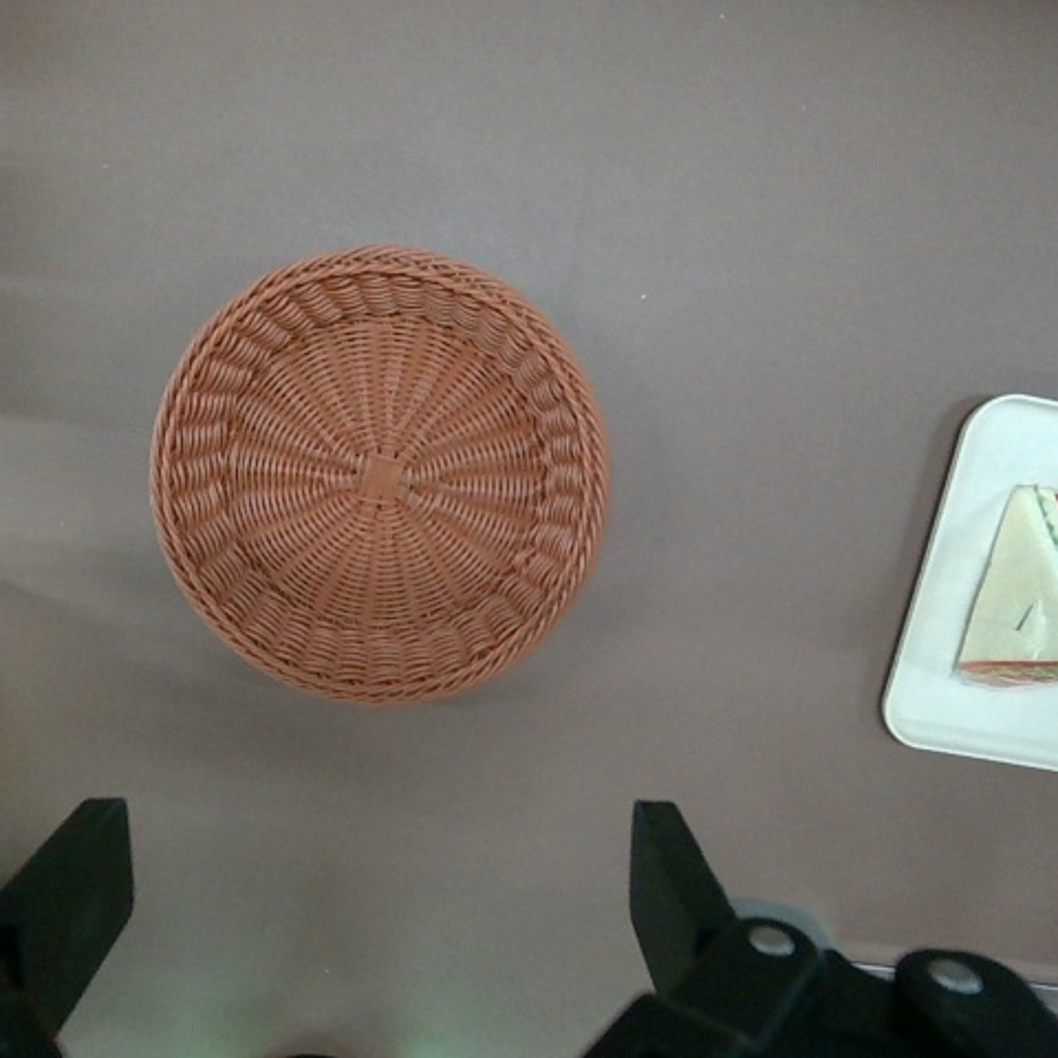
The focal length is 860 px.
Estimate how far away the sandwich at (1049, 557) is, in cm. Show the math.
Physical size: about 13.8 cm
Opposite edges: (1049, 488), (1049, 682)
Apparent size = 682 - 488 = 194 px
Depth = focal length * physical size / apparent size = 860 * 13.8 / 194 = 61.2 cm
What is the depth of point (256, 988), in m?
0.668
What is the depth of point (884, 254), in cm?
58.1
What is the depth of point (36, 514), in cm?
59.9
